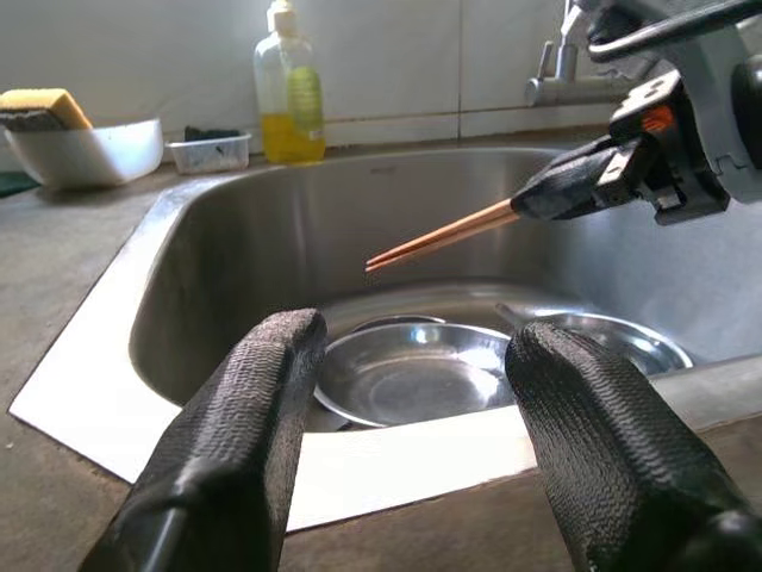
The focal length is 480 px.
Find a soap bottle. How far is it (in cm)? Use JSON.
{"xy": [289, 95], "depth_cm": 50.4}
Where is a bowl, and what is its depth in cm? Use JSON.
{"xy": [101, 155], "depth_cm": 43.9}
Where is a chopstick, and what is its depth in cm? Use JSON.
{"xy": [495, 215], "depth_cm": 28.1}
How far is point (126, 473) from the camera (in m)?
0.126
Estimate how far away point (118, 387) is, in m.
0.163
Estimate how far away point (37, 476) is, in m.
0.128
